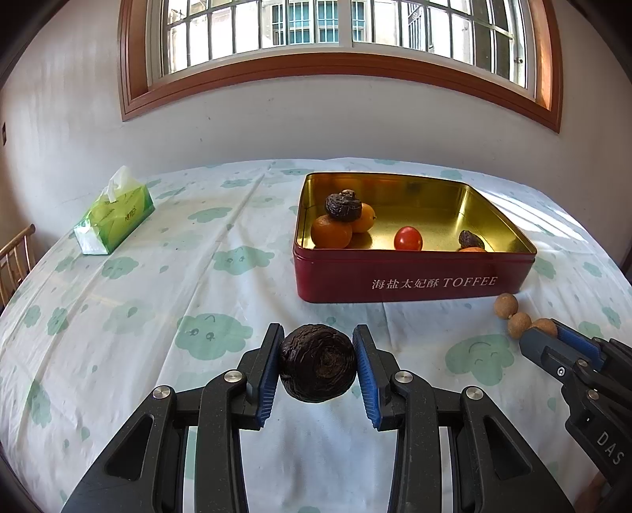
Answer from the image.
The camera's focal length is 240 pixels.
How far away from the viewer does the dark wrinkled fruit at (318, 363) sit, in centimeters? Approximately 9.7 centimeters
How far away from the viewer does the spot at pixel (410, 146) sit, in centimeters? Approximately 58.5 centimeters
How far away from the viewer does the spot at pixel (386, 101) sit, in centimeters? Approximately 51.4 centimeters
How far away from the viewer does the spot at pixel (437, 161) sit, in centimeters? Approximately 60.0 centimeters
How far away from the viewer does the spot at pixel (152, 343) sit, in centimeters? Approximately 15.9 centimeters
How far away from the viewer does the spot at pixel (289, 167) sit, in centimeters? Approximately 47.5 centimeters
